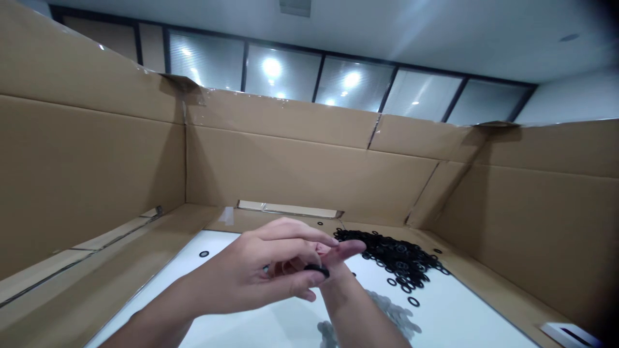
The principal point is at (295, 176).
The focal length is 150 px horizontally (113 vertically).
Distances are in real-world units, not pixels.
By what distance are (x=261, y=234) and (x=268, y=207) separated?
2.086 ft

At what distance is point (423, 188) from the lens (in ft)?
2.239

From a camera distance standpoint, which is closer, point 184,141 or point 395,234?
point 184,141

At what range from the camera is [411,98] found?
3089mm

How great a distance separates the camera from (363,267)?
0.480 meters

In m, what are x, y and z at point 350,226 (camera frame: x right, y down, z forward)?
(0.247, 0.299, 0.687)

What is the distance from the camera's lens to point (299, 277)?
0.432ft

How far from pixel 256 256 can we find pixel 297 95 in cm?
283.3

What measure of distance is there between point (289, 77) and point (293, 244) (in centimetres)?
296.7

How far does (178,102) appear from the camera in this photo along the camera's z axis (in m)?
0.543

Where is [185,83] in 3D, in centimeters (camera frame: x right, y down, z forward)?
(-38.0, -43.0, 52.5)

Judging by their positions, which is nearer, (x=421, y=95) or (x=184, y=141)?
(x=184, y=141)

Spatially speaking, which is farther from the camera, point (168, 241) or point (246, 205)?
point (246, 205)

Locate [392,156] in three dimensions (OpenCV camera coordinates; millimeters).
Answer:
(401, -116, 630)

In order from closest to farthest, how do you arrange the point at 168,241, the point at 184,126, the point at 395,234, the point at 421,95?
1. the point at 168,241
2. the point at 184,126
3. the point at 395,234
4. the point at 421,95

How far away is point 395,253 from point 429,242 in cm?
28.1

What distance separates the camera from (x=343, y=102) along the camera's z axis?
2649 mm

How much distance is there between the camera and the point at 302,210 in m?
0.781

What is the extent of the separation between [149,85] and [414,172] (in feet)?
3.312

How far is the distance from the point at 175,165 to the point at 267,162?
0.361 metres

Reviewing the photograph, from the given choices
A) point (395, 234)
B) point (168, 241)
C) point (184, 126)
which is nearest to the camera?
point (168, 241)

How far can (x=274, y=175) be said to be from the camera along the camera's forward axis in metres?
0.644

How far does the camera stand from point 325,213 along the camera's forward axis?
2.559 feet
